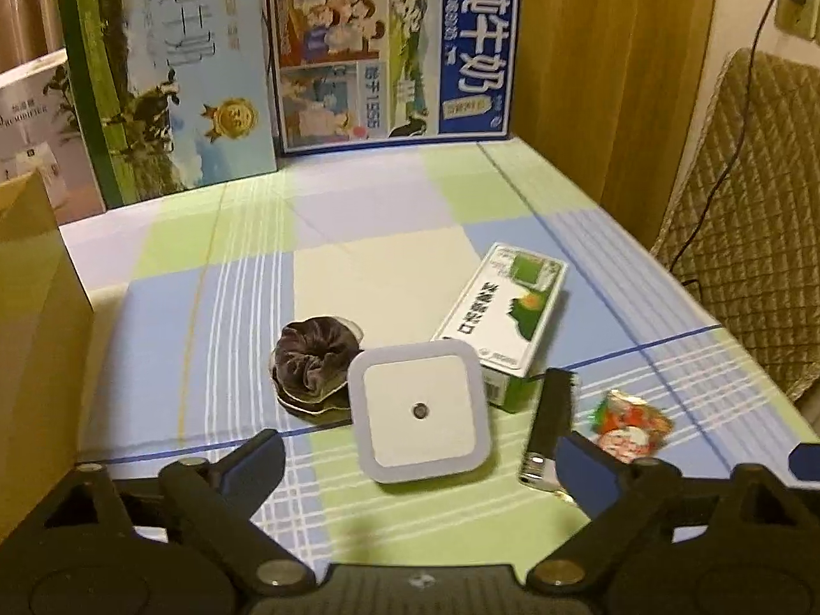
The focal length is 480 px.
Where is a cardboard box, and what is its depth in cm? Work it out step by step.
Position in the image: (502, 311)
Edges: (453, 306), (541, 338)
Size in the image = √((541 − 453)² + (338 − 306)²) = 94 px
Actual size ≈ 5.6 cm
Distance from the camera = focal length × actual size ÷ size in the image = 480 × 5.6 ÷ 94 = 28.6 cm
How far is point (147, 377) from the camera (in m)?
0.27
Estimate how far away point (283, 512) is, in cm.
21.6
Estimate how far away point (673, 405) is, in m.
0.27
